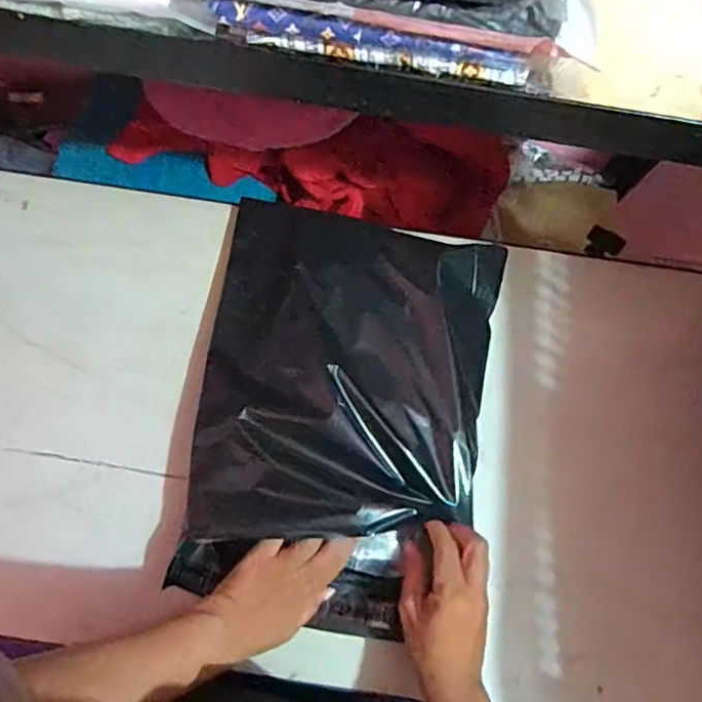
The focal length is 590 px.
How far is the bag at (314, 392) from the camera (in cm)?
55.5
